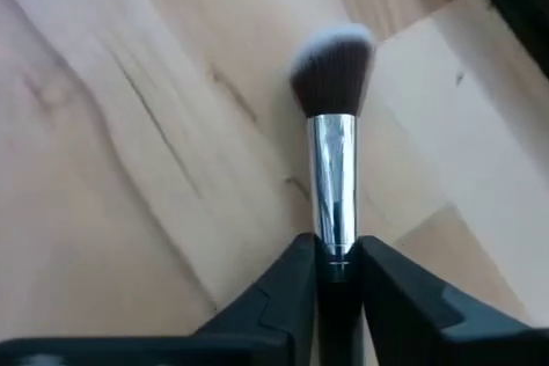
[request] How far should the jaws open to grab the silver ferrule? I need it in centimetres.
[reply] Around 1.1 centimeters across.
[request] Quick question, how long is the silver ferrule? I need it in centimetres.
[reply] 4.3 centimeters or so.
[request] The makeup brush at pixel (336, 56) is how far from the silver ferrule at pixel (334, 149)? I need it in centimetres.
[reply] I'd say 2.6 centimeters.
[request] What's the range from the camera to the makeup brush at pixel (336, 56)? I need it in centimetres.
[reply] Looks like 10.1 centimeters.
